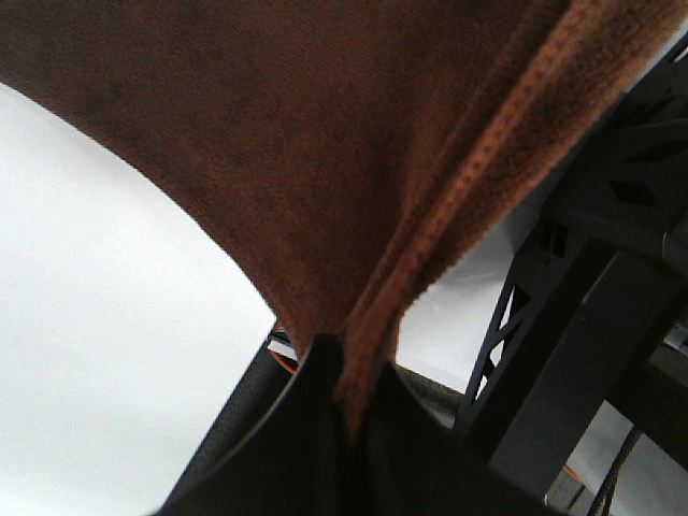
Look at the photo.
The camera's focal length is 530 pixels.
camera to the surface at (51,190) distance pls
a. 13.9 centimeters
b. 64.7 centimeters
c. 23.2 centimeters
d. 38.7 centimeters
c

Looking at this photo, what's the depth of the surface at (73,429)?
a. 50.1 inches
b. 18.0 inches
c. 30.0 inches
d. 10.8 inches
d

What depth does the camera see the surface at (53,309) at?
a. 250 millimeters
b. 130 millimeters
a

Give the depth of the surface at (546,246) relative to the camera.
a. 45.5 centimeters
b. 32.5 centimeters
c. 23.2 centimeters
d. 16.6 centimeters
a

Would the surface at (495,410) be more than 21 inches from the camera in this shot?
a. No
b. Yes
a

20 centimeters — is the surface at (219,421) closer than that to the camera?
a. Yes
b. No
b

